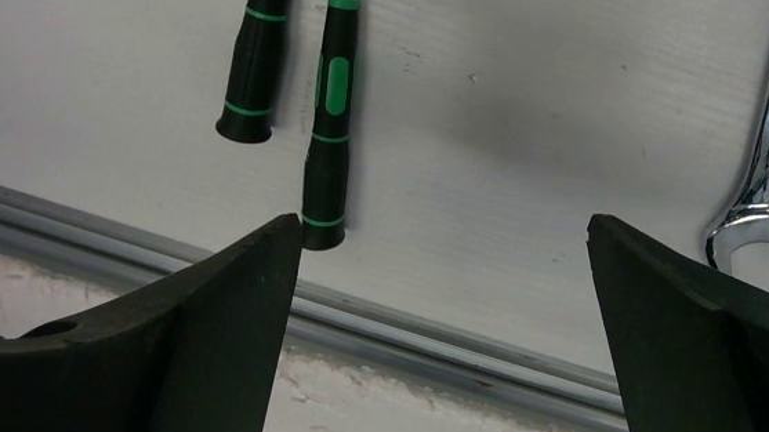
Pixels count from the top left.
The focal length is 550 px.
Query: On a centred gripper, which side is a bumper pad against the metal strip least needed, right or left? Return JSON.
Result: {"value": "right"}
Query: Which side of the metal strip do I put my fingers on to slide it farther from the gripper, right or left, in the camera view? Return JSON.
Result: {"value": "right"}
